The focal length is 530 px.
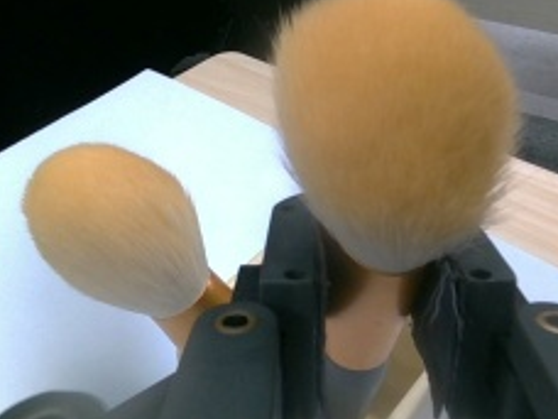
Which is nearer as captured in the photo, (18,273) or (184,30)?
(18,273)

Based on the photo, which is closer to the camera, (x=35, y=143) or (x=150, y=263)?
(x=150, y=263)

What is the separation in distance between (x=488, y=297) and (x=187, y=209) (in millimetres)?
98

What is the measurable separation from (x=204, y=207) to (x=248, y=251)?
0.059 meters

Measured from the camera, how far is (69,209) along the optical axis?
13.8 centimetres

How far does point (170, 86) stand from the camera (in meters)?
0.531

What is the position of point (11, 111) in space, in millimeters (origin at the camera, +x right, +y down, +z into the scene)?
(-414, -152, 853)

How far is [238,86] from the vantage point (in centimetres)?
55.1

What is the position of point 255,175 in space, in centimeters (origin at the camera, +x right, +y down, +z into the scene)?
(-1.7, -2.6, 41.1)

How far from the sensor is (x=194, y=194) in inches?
16.07

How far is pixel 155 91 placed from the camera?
528 mm

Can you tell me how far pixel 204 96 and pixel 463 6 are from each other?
1.134 metres

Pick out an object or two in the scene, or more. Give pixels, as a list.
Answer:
- makeup brush (392,118)

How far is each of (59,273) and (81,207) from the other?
2.2cm

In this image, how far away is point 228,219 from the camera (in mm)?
382

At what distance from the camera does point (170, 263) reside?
0.478 feet

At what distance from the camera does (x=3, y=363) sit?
325 mm

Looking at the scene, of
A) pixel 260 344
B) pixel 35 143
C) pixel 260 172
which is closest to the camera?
pixel 260 344
